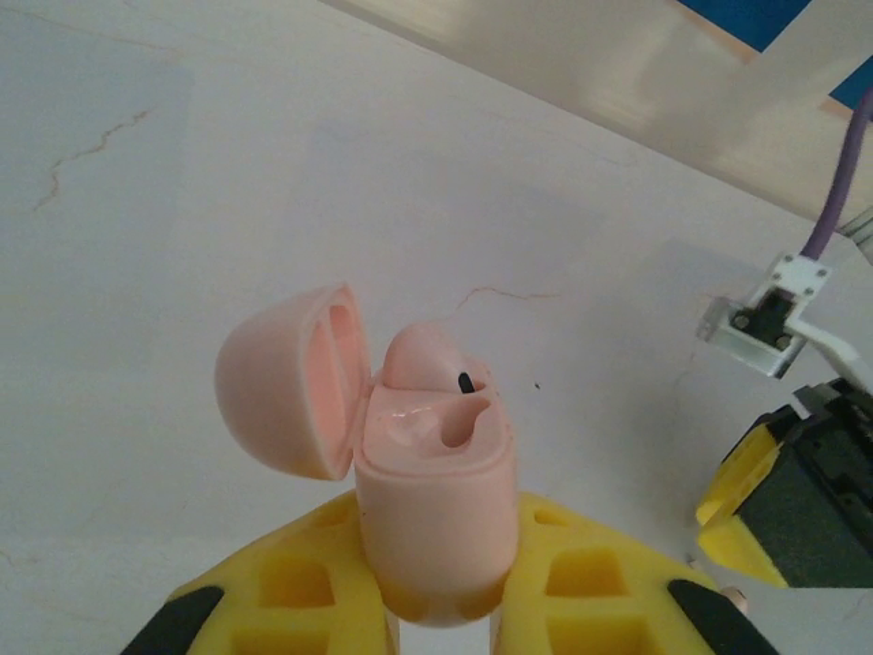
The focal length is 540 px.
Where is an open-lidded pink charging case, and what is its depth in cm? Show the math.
Pixel: (304, 405)
Edges: (274, 307), (509, 567)
Size in pixels = √((509 - 274)² + (567 - 307)²) = 350 px
True size ≈ 4.9 cm
Distance = focal length × true size / size in pixels = 540 × 4.9 / 350 = 7.6 cm
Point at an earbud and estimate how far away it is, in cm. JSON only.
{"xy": [423, 358], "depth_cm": 8.3}
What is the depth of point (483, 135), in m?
0.450
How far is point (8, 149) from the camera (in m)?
0.239
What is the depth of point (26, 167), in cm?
23.8
